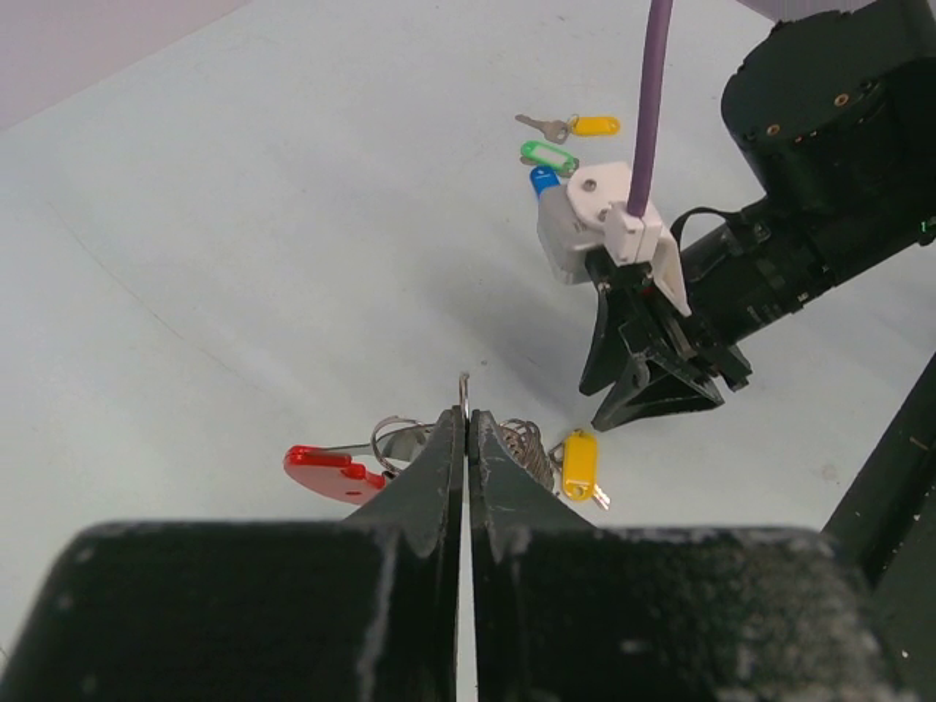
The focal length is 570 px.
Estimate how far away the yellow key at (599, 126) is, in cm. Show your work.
Real span ≈ 4.6 cm
Edge pixels: (571, 126), (619, 126)
Span in the image = 619 - 571 = 48 px
Depth = focal length * real span / span in the image = 570 * 4.6 / 48 = 54.6 cm
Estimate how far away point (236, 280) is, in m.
0.45
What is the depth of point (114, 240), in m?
0.46
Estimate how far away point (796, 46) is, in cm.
21.8
